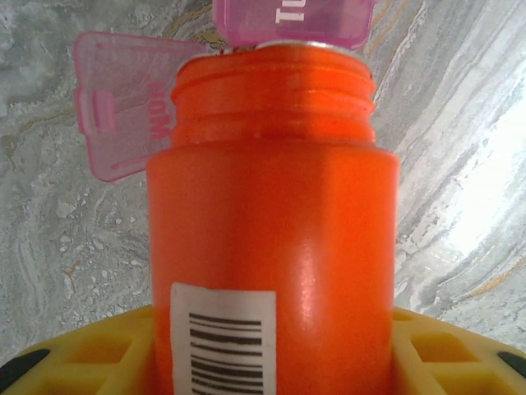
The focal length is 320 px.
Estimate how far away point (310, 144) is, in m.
0.056
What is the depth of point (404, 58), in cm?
9.8
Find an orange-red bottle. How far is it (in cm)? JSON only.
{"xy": [271, 206], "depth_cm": 5.3}
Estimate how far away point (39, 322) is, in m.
0.174
